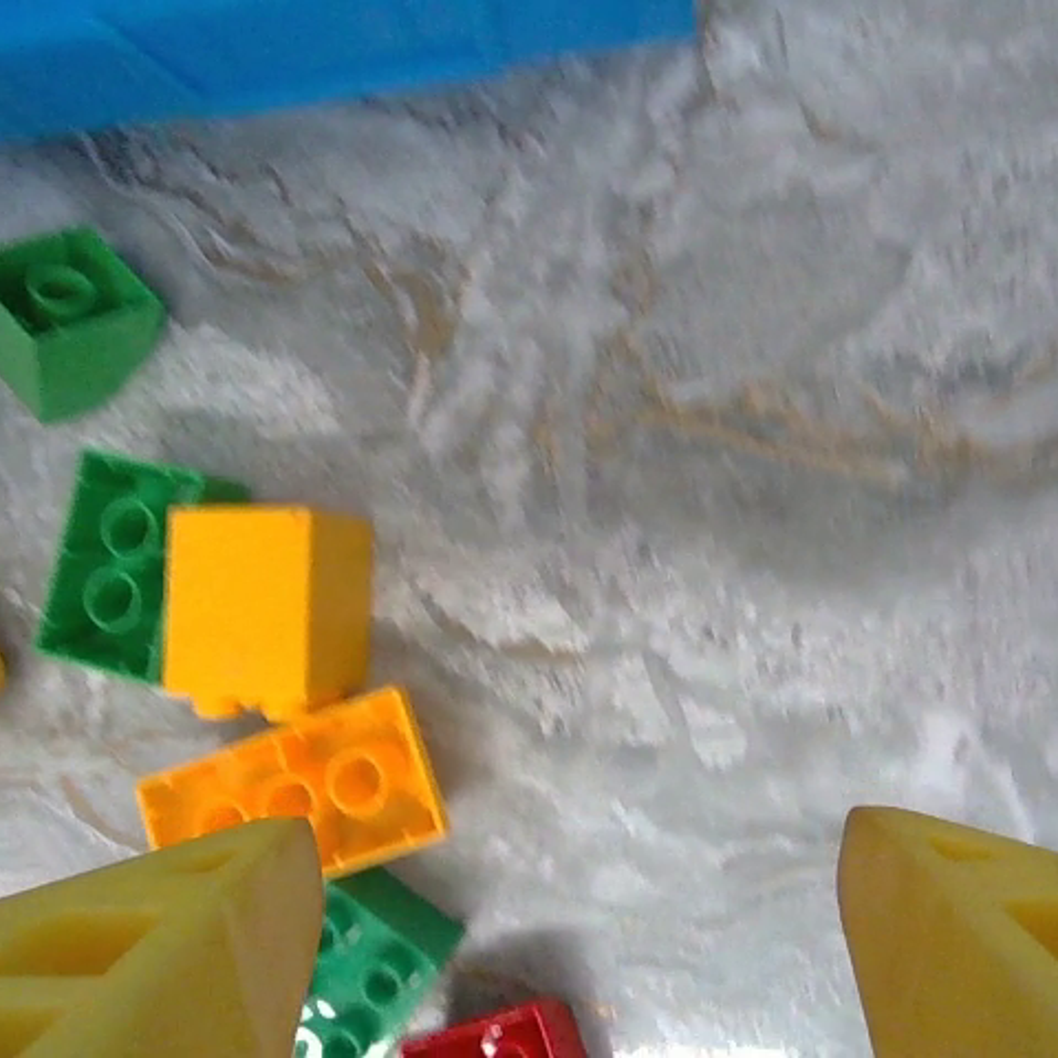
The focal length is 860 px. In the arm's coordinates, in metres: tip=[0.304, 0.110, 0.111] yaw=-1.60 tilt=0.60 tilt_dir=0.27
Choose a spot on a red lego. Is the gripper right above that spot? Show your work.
Red lego: at (552, 1019)
Spot straight below the gripper: (666, 745)
Gap right in the picture ≈ -0.023 m
Gap up in the picture ≈ -0.055 m
Picture right, in the arm's axes = (cos(yaw), sin(yaw)) = (cos(-1.60), sin(-1.60)) = (-0.029, -1.000)
Picture up, in the arm's axes = (-sin(yaw), cos(yaw)) = (1.000, -0.029)
Move = gap right × picture right + gap up × picture up = -0.023 × (-0.029, -1.000) + (-0.055) × (1.000, -0.029) = (-0.054, 0.025) m
New position = tip + move = (0.304, 0.110) + (-0.054, 0.025) = (0.250, 0.135) m
Distance to move = √((-0.054)² + 0.025²) = 0.060 m
Lined up (within 0.02 m)? 0.060 ≥ 0.02, so no
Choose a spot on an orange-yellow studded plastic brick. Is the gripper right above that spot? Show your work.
Orange-yellow studded plastic brick: at (344, 770)
Spot straight below the gripper: (666, 745)
Gap right in the picture ≈ -0.065 m
Gap up in the picture ≈ -0.004 m
Picture right, in the arm's axes = (cos(yaw), sin(yaw)) = (cos(-1.60), sin(-1.60)) = (-0.029, -1.000)
Picture up, in the arm's axes = (-sin(yaw), cos(yaw)) = (1.000, -0.029)
Move = gap right × picture right + gap up × picture up = -0.065 × (-0.029, -1.000) + (-0.004) × (1.000, -0.029) = (-0.002, 0.065) m
New position = tip + move = (0.304, 0.110) + (-0.002, 0.065) = (0.302, 0.175) m
Distance to move = √((-0.002)² + 0.065²) = 0.065 m
Lined up (within 0.02 m)? 0.065 ≥ 0.02, so no
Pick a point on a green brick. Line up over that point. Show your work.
Green brick: at (62, 318)
Spot straight below the gripper: (666, 745)
Gap right in the picture ≈ -0.135 m
Gap up in the picture ≈ 0.099 m
Picture right, in the arm's axes = (cos(yaw), sin(yaw)) = (cos(-1.60), sin(-1.60)) = (-0.029, -1.000)
Picture up, in the arm's axes = (-sin(yaw), cos(yaw)) = (1.000, -0.029)
Move = gap right × picture right + gap up × picture up = -0.135 × (-0.029, -1.000) + 0.099 × (1.000, -0.029) = (0.103, 0.132) m
New position = tip + move = (0.304, 0.110) + (0.103, 0.132) = (0.407, 0.242) m
Distance to move = √(0.103² + 0.132²) = 0.167 m
Lined up to begin with (within 0.02 m)? 0.167 ≥ 0.02, so no
